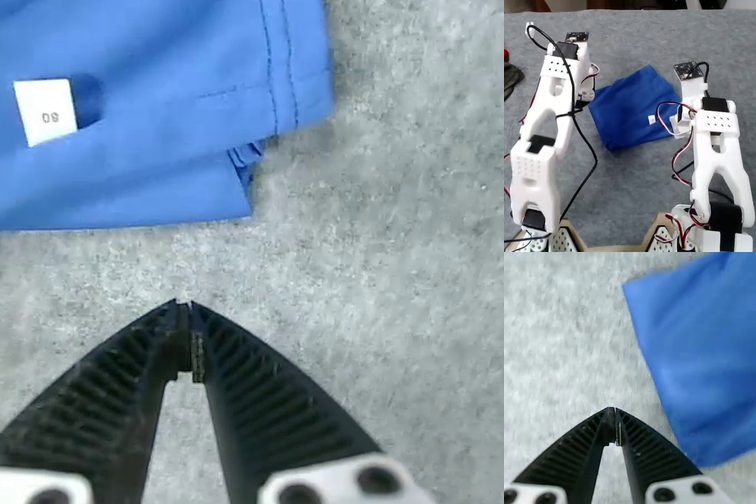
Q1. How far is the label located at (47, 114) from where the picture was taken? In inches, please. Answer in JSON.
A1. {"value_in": 5.9}

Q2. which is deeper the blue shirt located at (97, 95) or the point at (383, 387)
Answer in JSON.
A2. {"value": "point at (383, 387)"}

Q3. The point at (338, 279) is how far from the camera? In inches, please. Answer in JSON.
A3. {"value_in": 7.0}

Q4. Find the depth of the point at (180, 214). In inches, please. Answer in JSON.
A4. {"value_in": 6.5}

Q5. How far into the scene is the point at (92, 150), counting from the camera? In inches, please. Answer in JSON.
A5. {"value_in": 5.9}

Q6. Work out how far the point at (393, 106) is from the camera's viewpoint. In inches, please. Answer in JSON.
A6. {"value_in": 6.4}

